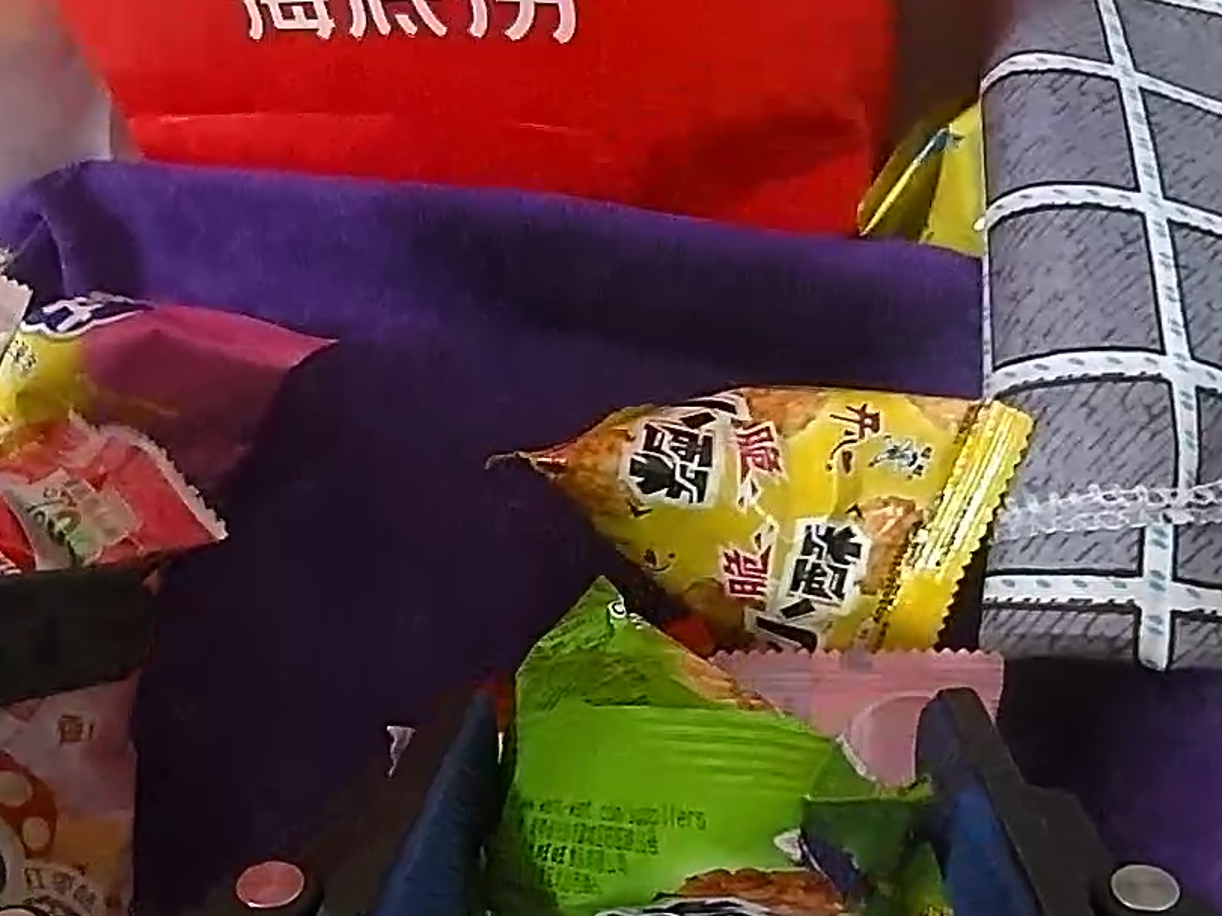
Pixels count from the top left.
Prompt: Scanning this image left to right, as in English, would you reach the yellow triangular cracker packet at pixel [796, 514] after or before the centre?
A. after
B. before
Response: A

Prompt: If this image were projected onto a see-through screen, is the yellow triangular cracker packet at pixel [796, 514] on the right or left for viewers behind the screen?
A. right
B. left
Response: B

